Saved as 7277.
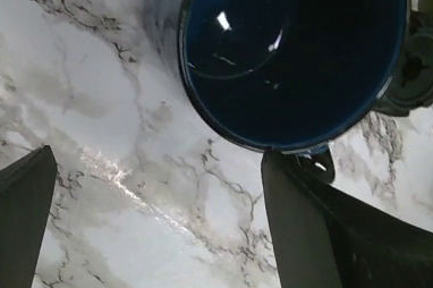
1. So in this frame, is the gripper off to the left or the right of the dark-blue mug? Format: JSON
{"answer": "left"}
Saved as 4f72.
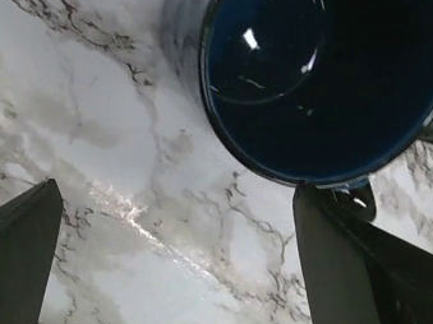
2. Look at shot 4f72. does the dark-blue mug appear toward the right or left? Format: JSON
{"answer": "right"}
